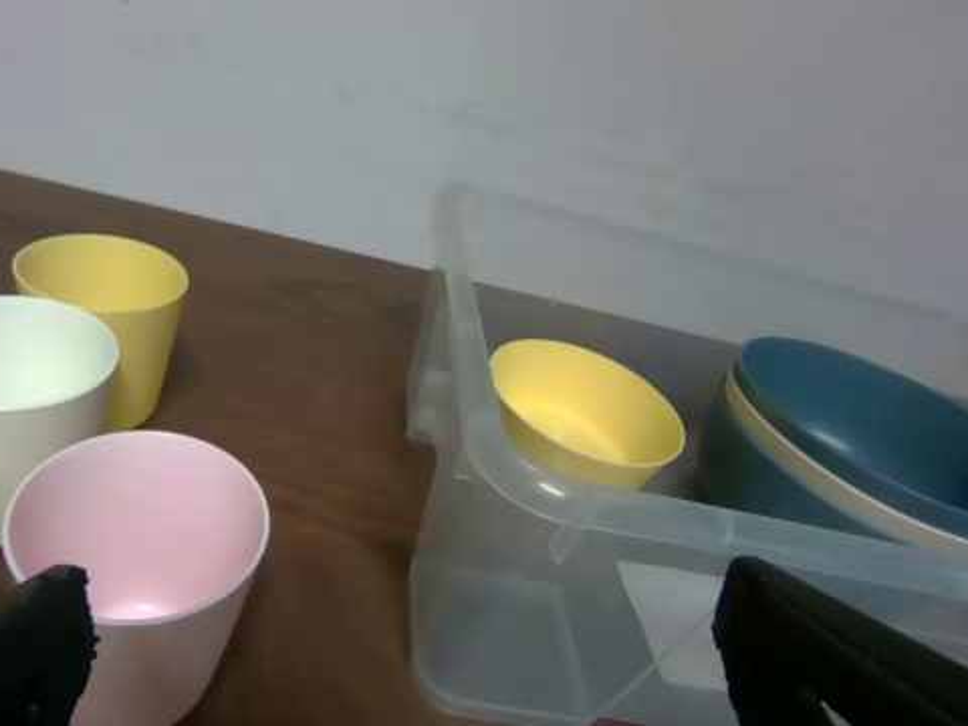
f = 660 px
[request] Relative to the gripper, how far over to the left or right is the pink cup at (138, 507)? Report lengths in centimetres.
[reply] 9.2 cm left
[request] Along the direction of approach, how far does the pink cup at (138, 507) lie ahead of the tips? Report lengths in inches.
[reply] about 4.7 in
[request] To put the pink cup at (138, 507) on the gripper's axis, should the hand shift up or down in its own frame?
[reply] down
